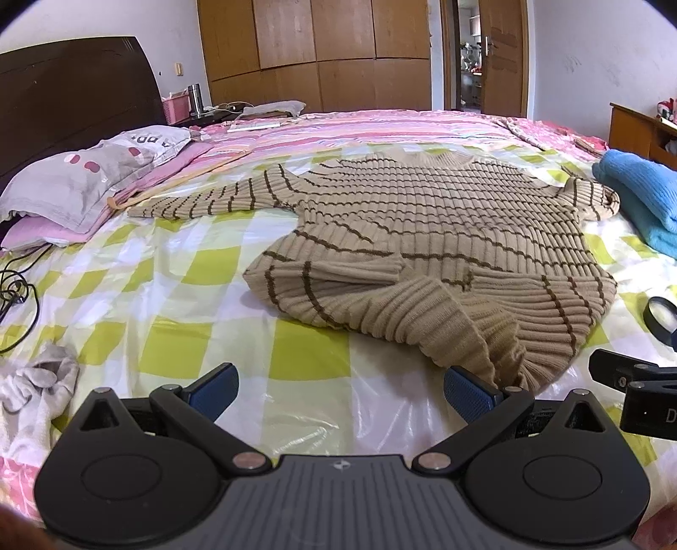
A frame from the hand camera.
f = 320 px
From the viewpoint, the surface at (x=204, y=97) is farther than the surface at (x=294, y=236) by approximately 161.0 centimeters.
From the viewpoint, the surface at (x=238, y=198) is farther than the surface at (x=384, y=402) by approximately 20.4 centimeters.
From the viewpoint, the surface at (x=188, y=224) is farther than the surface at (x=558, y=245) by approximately 9.5 centimeters.
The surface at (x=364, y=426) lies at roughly 17.5 centimeters from the camera.
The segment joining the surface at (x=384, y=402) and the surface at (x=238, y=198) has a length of 32.5 centimeters.
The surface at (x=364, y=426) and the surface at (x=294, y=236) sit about 17.2 centimeters from each other.
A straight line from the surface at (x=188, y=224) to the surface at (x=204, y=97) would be 220.9 centimeters long.
